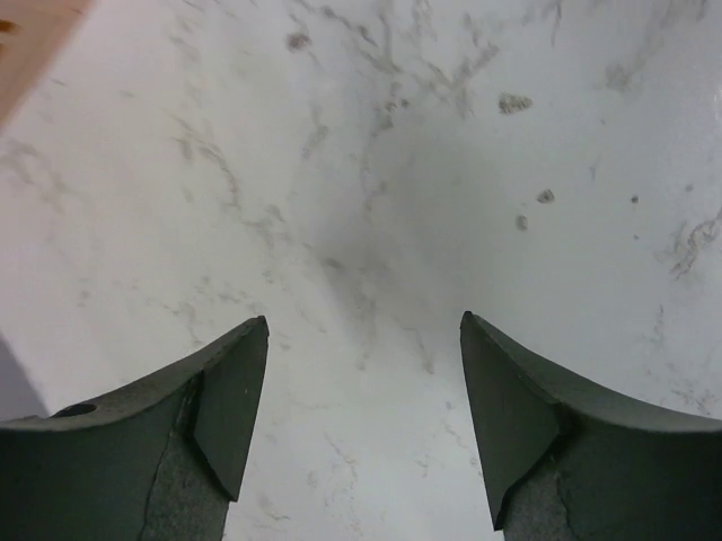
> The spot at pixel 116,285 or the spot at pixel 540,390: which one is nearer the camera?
The spot at pixel 540,390.
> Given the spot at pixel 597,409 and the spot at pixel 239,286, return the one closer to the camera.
The spot at pixel 597,409.
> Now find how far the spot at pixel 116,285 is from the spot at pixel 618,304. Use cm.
24.5 cm.
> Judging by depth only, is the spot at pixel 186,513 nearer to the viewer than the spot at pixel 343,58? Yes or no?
Yes.
